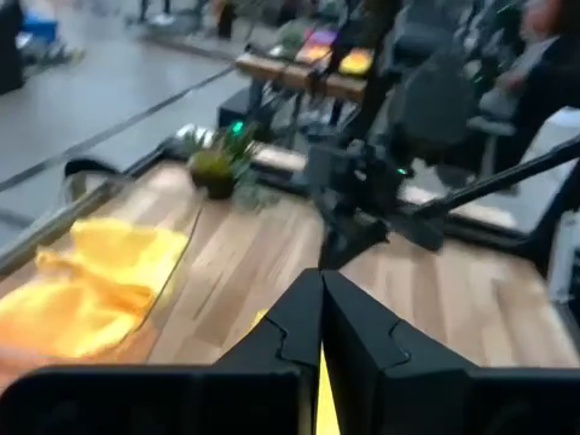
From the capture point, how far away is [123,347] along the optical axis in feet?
1.158

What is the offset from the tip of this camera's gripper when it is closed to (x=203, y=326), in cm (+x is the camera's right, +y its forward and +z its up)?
(-11.0, 34.2, -10.6)

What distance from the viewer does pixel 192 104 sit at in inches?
134.84

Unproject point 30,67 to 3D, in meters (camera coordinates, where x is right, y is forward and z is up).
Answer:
(-2.335, 3.507, 1.355)

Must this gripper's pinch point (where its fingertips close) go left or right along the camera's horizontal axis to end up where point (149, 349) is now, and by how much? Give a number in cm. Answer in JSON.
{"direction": "left", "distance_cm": 15.6}

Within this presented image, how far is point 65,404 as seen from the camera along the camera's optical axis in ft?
0.113

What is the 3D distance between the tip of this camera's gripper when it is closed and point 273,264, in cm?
46.2

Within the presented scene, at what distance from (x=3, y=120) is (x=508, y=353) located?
3.163 meters

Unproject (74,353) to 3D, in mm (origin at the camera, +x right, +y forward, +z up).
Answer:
(-191, 343, -120)

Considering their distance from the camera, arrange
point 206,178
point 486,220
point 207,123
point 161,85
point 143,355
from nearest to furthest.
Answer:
point 143,355
point 206,178
point 486,220
point 207,123
point 161,85

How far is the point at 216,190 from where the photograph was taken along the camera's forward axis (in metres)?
0.659

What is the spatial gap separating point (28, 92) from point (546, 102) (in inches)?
144.23

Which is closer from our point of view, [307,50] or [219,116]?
[307,50]

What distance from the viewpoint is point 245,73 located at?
166.1 cm

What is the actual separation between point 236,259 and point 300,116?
2400 millimetres

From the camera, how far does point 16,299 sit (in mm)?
376

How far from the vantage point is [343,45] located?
70.08 inches

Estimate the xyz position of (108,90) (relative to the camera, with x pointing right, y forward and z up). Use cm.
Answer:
(-157.6, 338.6, 110.5)

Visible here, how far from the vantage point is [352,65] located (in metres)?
1.689

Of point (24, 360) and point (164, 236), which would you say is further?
point (164, 236)

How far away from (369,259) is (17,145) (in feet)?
8.348

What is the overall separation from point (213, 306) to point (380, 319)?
0.431m

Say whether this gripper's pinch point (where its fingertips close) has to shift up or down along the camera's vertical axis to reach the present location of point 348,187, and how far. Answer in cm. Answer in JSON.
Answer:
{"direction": "up", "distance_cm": 4.8}

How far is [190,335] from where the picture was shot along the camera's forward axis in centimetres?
43.8

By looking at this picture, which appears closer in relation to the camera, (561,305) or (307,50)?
(561,305)

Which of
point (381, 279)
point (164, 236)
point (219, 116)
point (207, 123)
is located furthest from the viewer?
point (207, 123)

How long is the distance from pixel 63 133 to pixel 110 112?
499 millimetres
